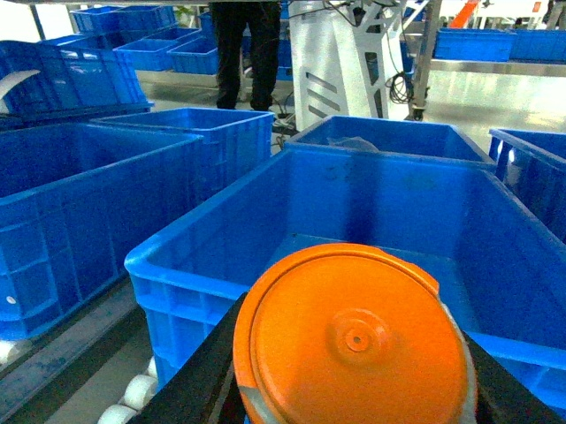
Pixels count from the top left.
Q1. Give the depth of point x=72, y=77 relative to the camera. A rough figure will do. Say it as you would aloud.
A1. Nine hundred forty-six millimetres

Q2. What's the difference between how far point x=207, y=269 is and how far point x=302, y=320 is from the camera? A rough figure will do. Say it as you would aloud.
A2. Two hundred eighty-seven millimetres

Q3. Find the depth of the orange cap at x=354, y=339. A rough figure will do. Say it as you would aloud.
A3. Sixty-five millimetres

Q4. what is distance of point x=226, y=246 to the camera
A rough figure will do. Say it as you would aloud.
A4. Three hundred ninety-two millimetres

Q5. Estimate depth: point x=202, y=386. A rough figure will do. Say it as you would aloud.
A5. Sixty millimetres

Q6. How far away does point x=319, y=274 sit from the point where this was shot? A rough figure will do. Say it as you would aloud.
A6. Seventy-one millimetres

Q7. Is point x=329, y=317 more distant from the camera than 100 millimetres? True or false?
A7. False

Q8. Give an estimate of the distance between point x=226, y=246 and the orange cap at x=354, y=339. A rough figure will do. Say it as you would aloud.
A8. Three hundred thirty-seven millimetres

